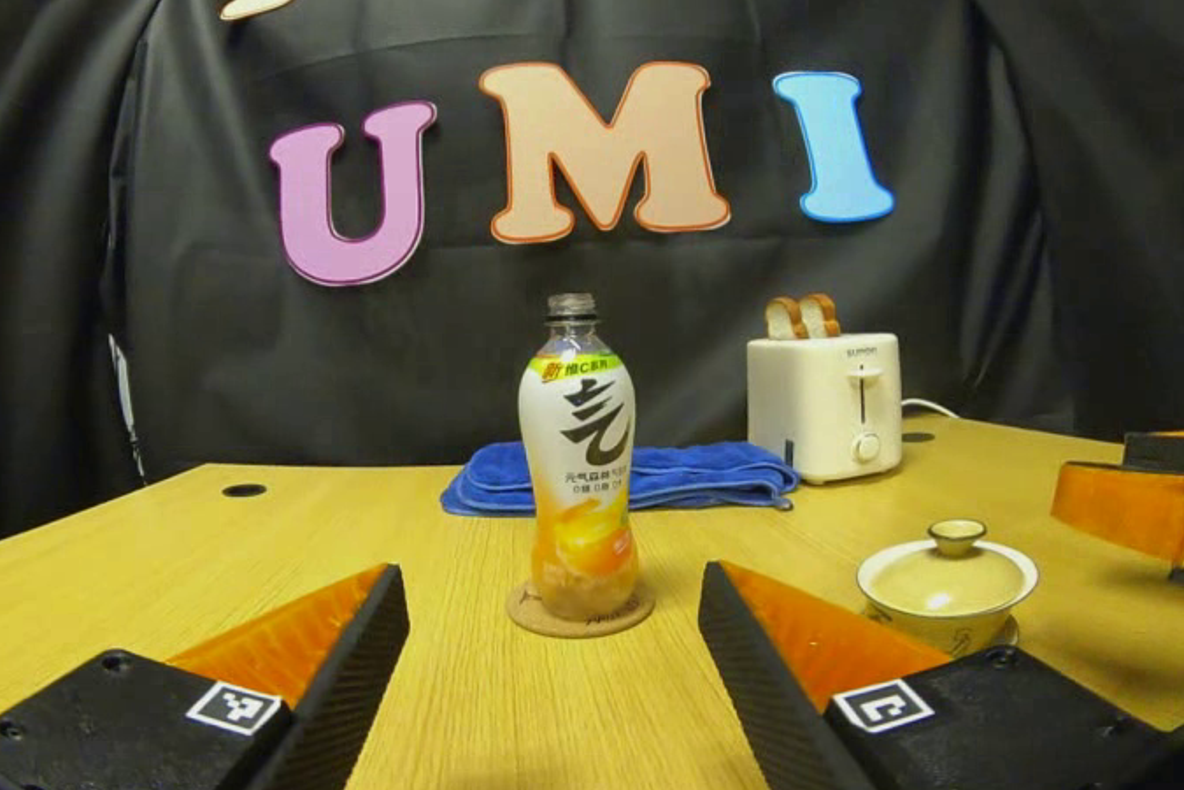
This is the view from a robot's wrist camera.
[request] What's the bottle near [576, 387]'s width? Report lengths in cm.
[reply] My estimate is 5.2 cm.
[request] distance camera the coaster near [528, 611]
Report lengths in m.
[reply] The coaster near [528, 611] sits about 0.290 m away.
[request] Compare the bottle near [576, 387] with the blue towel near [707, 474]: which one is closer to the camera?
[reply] The bottle is closest.
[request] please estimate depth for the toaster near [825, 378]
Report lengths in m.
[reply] It's roughly 0.496 m from the lens.
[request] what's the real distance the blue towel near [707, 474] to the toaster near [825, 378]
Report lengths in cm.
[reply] Looks like 15.5 cm.
